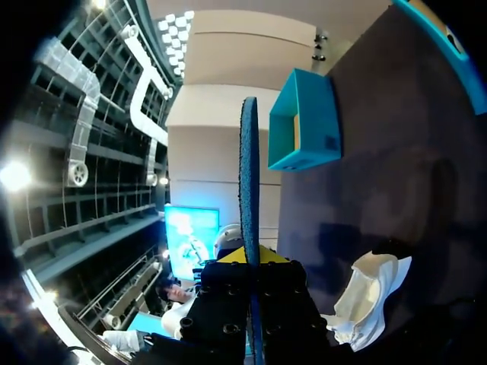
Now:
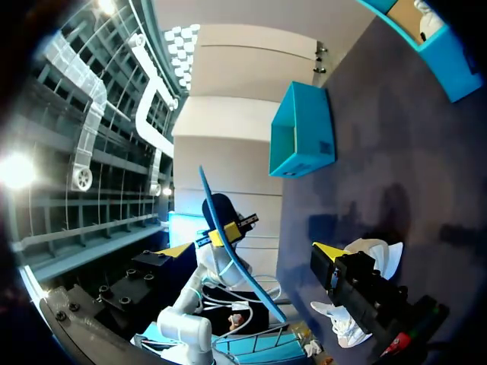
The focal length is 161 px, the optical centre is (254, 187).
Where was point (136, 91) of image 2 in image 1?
[130, 82]
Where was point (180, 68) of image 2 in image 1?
[175, 56]
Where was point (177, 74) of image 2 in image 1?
[172, 63]
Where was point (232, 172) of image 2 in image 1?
[228, 162]
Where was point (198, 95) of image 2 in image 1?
[192, 83]
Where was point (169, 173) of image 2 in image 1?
[165, 163]
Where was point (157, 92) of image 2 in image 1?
[151, 82]
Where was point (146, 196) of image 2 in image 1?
[143, 187]
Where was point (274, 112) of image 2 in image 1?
[273, 101]
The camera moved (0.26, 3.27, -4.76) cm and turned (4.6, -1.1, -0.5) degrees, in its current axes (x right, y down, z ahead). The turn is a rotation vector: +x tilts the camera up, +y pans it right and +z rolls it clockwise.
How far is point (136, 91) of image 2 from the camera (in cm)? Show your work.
Same point in image 1: (130, 82)
Lens distortion: too large to triangulate
Depth ~ 349.5 cm
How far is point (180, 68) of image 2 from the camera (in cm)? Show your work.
Same point in image 1: (175, 56)
Lens distortion: too large to triangulate
Depth ~ 408.4 cm
